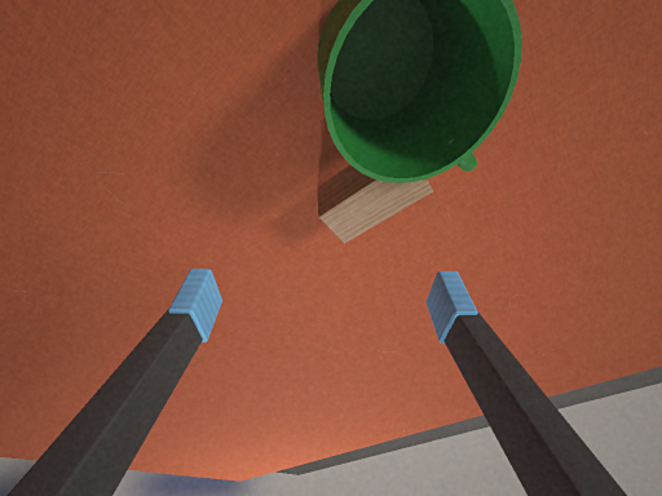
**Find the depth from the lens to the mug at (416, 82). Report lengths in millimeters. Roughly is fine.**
218 millimetres

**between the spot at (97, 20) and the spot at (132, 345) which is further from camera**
The spot at (132, 345)

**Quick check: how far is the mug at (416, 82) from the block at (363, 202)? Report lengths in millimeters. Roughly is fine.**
103 millimetres

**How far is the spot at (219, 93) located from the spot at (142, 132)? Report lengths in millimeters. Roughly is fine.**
77 millimetres

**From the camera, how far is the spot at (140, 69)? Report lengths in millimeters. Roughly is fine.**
205 millimetres

